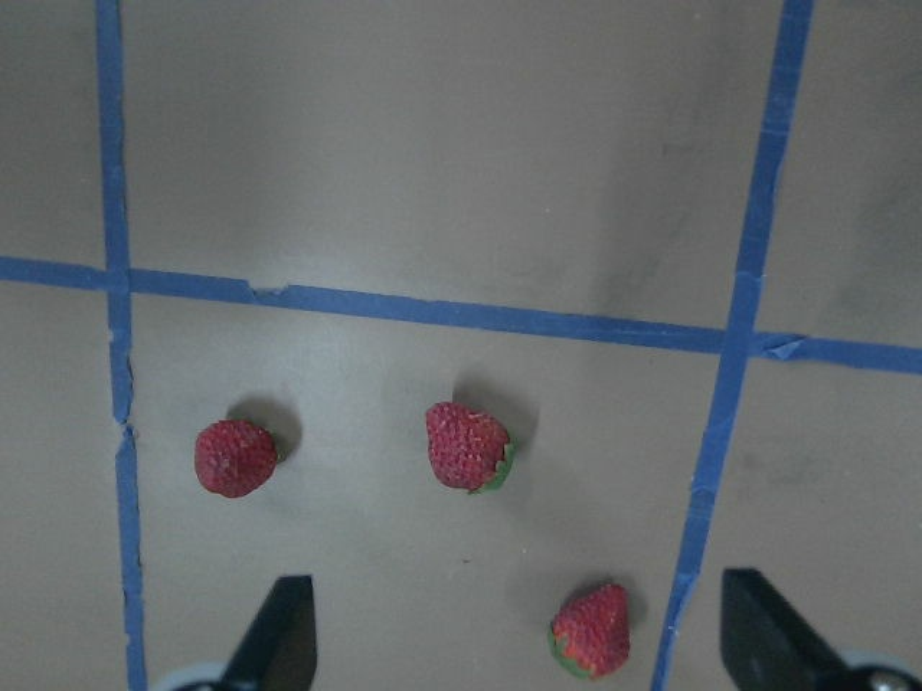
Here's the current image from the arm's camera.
lens-to-strawberry at (x=468, y=442) distance	24.3 cm.
the strawberry at (x=468, y=442) span across	3.1 cm.
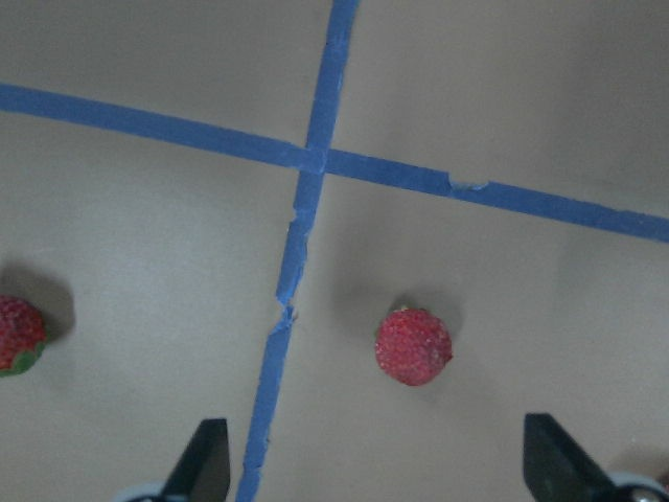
lens-to-strawberry at (x=414, y=350) distance	18.1 cm.
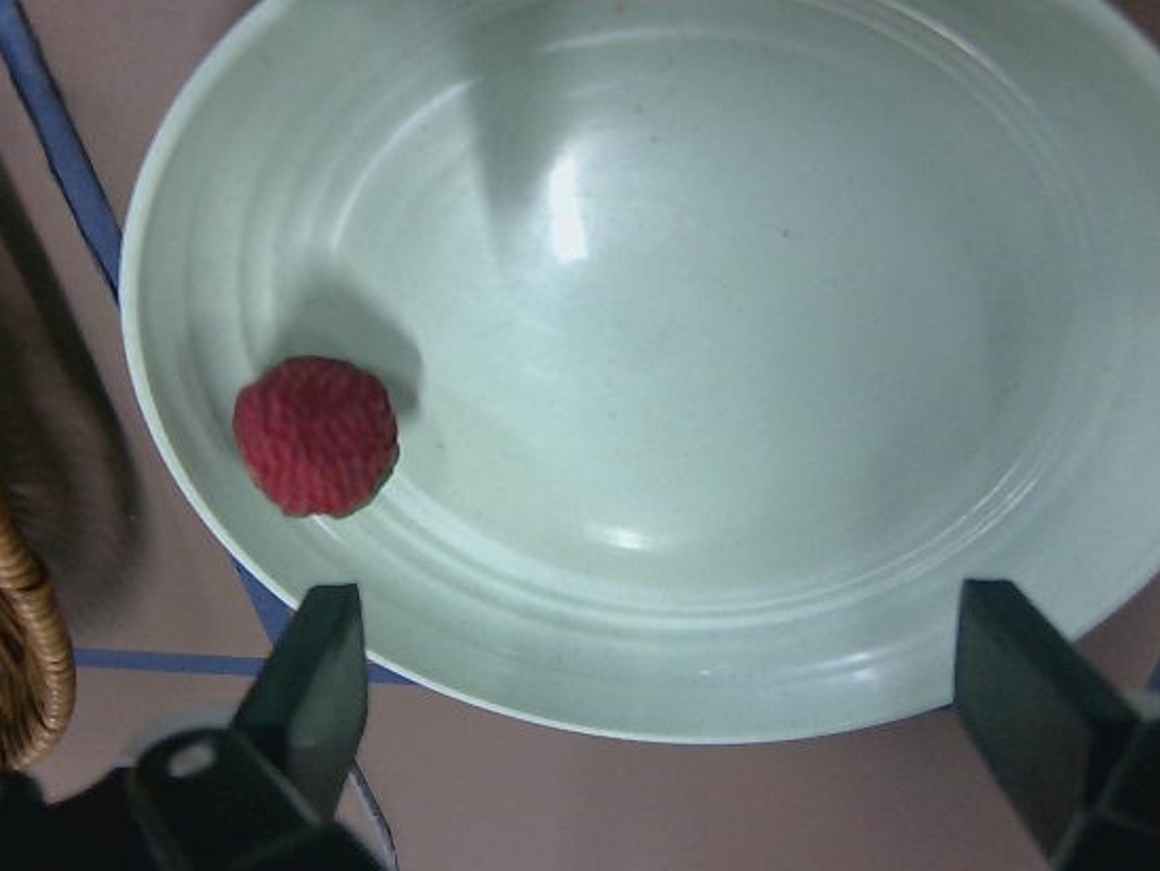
lens-to-strawberry distance	19.4 cm.
